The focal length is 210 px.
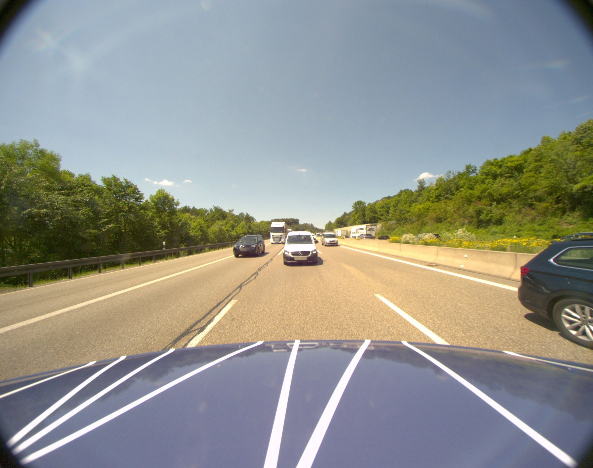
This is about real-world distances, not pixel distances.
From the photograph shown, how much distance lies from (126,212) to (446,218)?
202 feet

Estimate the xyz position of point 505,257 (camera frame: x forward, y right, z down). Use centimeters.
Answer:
(381, 380, 38)

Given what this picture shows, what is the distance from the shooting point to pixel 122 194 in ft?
65.4

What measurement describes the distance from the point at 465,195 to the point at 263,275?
5272 centimetres

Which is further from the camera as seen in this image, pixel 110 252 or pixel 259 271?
pixel 110 252

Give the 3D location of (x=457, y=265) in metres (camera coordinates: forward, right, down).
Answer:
(8.39, 6.45, 1.17)

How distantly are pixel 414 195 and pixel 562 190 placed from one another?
45.4m

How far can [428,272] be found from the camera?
859 cm

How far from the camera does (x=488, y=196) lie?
39.5m

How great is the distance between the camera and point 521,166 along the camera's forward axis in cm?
4237

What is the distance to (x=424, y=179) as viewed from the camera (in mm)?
69242

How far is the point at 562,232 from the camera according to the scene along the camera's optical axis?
79.7ft

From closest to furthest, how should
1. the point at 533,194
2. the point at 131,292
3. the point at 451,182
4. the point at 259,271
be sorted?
the point at 131,292 → the point at 259,271 → the point at 533,194 → the point at 451,182

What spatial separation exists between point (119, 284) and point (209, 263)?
5647 mm

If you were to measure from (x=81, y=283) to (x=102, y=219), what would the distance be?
15.0 meters

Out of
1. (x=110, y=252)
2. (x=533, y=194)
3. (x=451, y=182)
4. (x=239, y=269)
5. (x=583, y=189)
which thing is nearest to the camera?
(x=239, y=269)

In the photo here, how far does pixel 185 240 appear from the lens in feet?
102

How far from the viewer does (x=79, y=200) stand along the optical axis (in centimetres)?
1326

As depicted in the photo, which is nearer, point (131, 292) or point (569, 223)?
point (131, 292)

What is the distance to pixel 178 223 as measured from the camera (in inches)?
1200

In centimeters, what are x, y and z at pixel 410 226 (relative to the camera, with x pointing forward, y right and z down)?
(6196, 3347, -282)

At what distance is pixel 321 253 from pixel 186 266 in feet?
33.7

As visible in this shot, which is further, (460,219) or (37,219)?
(460,219)
